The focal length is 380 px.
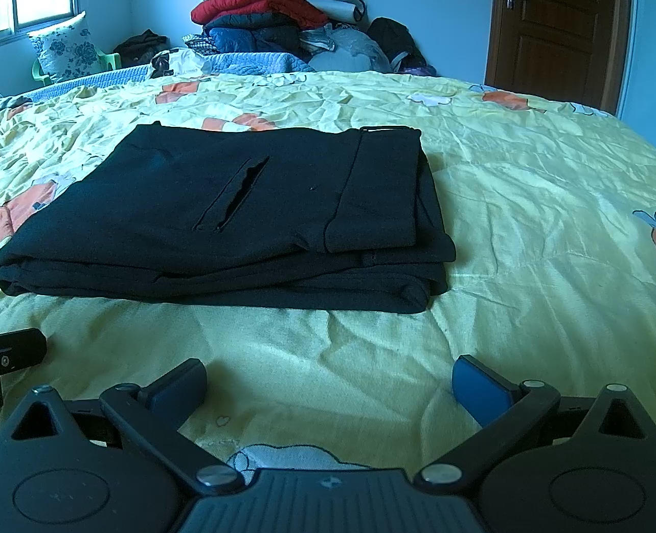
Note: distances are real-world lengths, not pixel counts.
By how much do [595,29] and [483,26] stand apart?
31.14 inches

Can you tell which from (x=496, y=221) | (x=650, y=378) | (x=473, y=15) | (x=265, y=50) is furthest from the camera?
(x=473, y=15)

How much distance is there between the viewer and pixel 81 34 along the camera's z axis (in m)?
1.669

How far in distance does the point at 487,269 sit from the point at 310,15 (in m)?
2.028

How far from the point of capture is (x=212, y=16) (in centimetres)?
168.0

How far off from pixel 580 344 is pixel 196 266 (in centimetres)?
18.8

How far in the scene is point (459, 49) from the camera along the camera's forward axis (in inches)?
82.03

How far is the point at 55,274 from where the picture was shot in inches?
6.88

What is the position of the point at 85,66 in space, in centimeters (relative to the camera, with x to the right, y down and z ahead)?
(-147.7, -122.7, 175.3)

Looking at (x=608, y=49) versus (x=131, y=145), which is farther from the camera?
(x=608, y=49)

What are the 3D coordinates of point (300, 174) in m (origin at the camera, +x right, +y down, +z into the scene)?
(-0.017, -0.059, 0.238)

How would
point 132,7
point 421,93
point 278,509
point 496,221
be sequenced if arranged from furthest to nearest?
point 132,7 → point 421,93 → point 496,221 → point 278,509

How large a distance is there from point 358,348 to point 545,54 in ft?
8.635

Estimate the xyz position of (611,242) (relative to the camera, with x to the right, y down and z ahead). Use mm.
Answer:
(200, -18, 216)

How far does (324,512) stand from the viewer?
48 millimetres

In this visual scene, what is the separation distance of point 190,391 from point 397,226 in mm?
114

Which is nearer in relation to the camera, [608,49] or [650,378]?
[650,378]

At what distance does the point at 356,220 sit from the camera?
0.604 ft

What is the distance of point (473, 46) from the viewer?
2049 millimetres

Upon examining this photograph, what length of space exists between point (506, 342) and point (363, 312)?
0.068 m

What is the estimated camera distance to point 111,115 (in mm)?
497

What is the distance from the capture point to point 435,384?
0.468 feet

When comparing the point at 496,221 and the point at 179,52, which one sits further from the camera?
the point at 179,52
